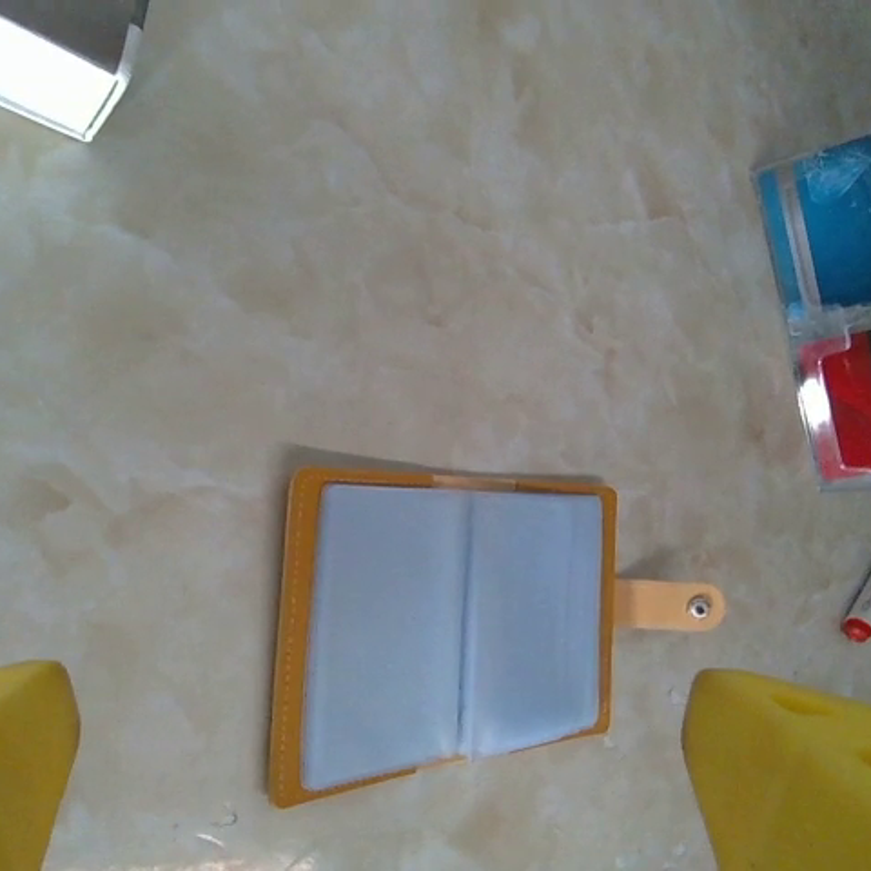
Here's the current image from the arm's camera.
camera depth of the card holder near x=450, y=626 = 25.1 cm
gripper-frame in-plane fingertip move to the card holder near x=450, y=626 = 2.5 cm to the right, then 9.7 cm down
